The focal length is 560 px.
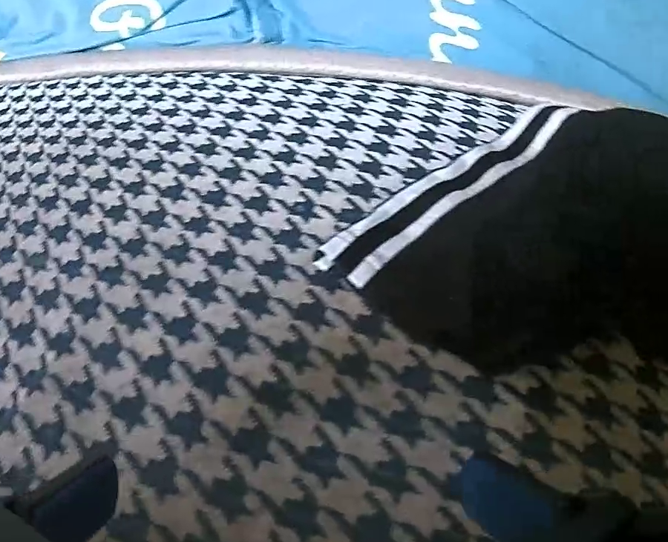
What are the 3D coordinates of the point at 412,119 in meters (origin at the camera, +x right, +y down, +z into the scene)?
(0.051, -0.099, 0.349)

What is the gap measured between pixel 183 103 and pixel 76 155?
8.7 centimetres

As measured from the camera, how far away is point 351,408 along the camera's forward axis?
0.643 ft

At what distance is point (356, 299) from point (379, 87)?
21.2 centimetres

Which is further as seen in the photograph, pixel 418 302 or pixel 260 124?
pixel 260 124

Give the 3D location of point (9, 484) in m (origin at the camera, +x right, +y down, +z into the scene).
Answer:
(-0.116, 0.074, 0.162)

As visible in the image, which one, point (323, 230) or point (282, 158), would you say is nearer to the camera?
point (323, 230)

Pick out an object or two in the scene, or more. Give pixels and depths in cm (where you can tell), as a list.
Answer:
- houndstooth blanket (61,279): 24.8 cm
- black garment (617,233)

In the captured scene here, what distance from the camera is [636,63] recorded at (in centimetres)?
37.4

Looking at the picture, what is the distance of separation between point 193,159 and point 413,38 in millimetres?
211

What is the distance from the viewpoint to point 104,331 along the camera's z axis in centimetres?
22.2

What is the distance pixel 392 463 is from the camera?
17.9 centimetres

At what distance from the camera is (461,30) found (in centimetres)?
40.0

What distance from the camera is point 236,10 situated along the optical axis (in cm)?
42.5

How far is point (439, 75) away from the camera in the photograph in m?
0.397

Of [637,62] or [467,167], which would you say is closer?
[467,167]

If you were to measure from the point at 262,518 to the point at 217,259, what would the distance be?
130 mm

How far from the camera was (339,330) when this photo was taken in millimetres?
224
